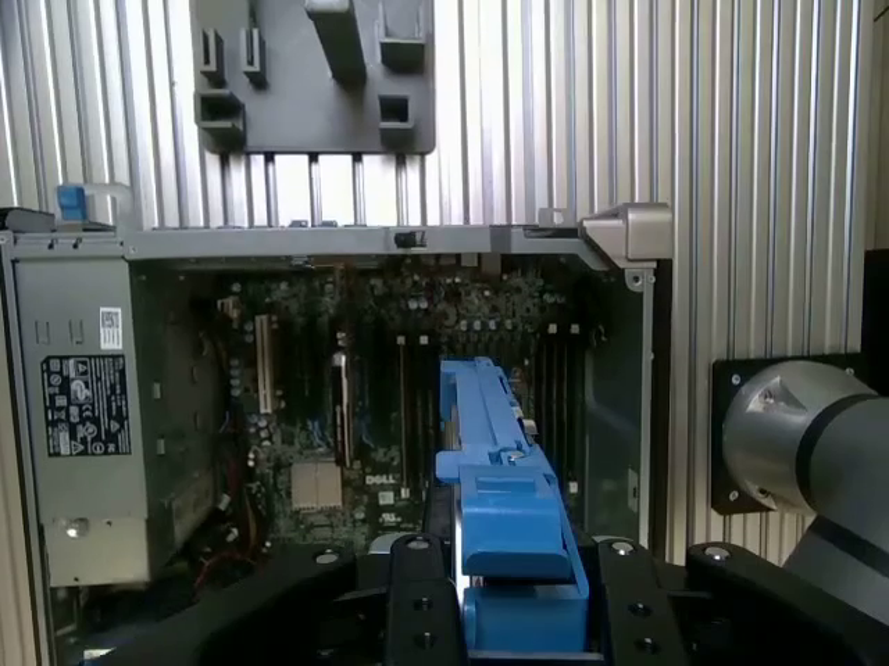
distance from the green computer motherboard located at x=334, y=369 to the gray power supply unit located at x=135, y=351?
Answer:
0.140 m
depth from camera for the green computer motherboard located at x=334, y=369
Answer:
0.430 m
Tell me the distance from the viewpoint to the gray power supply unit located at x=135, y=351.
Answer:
0.342 m
